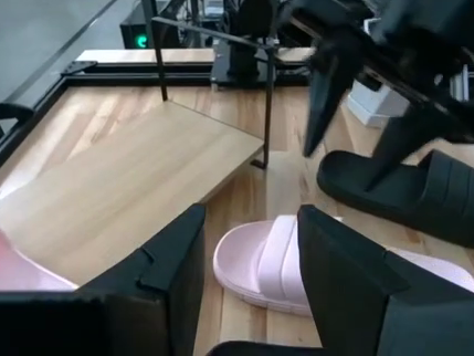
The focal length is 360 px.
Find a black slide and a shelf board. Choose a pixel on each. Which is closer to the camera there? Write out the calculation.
Black slide: at (427, 189), depth ≈ 40.6 cm
Shelf board: at (123, 168), depth ≈ 48.1 cm
Depths: 40.6 < 48.1
Answer: black slide
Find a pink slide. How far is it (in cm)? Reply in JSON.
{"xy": [283, 273], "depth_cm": 33.5}
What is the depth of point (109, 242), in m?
0.378
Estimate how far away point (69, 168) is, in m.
0.487
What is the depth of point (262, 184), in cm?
50.6
